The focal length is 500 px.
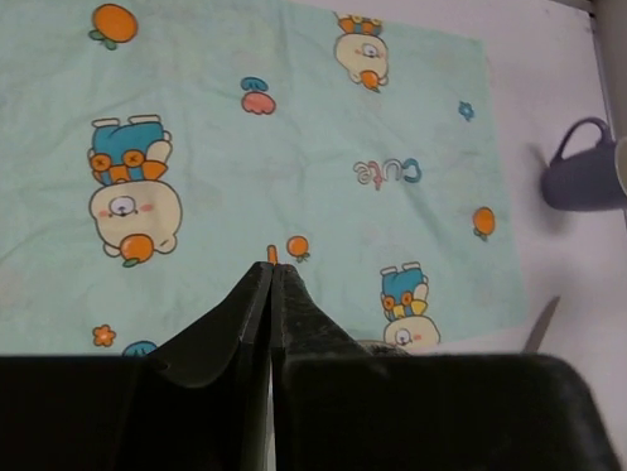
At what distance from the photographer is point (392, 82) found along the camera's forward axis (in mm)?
544

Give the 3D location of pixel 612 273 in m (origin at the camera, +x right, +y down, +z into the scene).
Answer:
(0.427, 0.054, 0.722)

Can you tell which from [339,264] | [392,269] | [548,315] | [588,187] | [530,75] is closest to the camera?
[339,264]

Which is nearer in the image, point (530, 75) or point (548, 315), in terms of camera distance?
point (548, 315)

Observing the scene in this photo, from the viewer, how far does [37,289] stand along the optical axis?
342mm

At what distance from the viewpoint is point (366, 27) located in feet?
1.755

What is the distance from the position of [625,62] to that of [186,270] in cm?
79.0

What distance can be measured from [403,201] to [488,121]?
18.7 cm

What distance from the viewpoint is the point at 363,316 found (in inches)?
19.16

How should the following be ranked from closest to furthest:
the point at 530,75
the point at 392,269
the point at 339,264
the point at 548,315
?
1. the point at 339,264
2. the point at 392,269
3. the point at 548,315
4. the point at 530,75

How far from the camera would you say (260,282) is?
0.402 feet

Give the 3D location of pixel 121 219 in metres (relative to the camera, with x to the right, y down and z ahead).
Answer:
(-0.150, -0.013, 0.378)

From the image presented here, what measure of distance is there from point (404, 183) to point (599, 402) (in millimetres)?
411

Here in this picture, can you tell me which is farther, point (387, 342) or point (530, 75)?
point (530, 75)

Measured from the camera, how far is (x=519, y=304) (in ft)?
1.995

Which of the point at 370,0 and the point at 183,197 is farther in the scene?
the point at 370,0

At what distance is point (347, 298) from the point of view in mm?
479

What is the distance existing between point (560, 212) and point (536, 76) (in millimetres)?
193

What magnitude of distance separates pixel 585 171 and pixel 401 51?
0.261 m

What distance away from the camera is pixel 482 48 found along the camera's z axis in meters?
0.635

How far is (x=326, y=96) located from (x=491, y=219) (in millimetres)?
257

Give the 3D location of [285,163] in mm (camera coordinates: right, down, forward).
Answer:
(-26, -67, 460)

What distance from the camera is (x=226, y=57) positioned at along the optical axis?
0.441 metres
